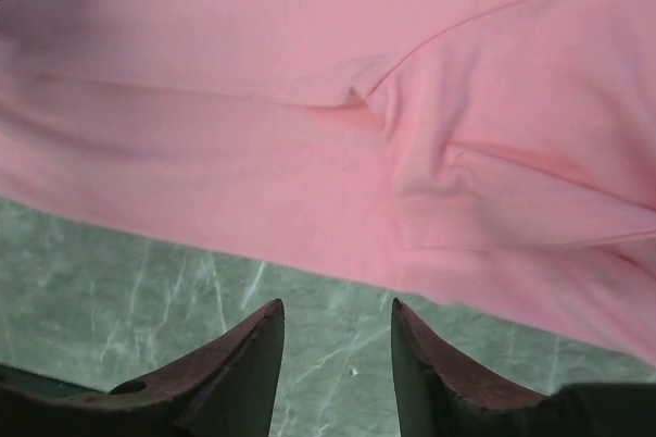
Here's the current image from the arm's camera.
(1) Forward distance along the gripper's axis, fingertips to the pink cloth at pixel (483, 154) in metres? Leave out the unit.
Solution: 0.089
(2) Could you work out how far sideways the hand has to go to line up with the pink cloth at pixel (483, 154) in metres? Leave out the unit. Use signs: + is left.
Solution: -0.069
